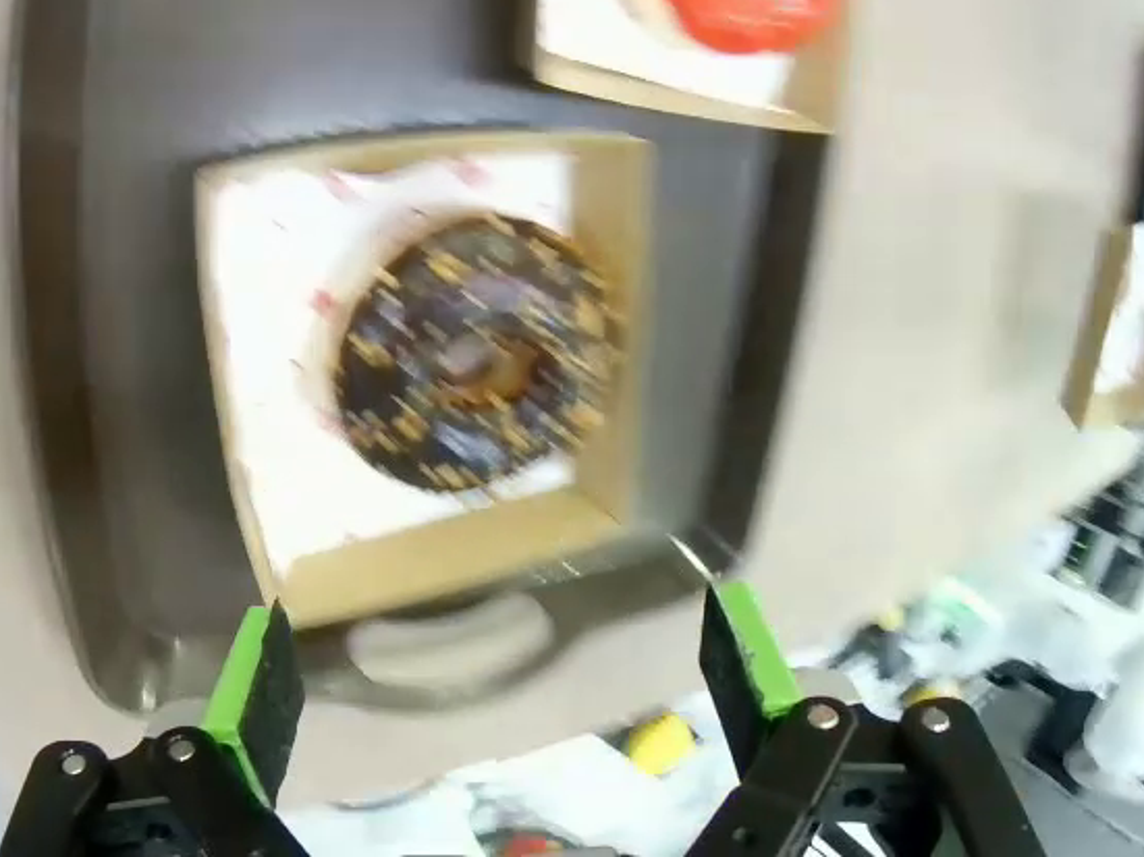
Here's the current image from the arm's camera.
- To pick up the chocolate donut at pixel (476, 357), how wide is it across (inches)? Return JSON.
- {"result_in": 3.5}
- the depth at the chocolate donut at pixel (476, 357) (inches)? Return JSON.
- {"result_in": 9.0}
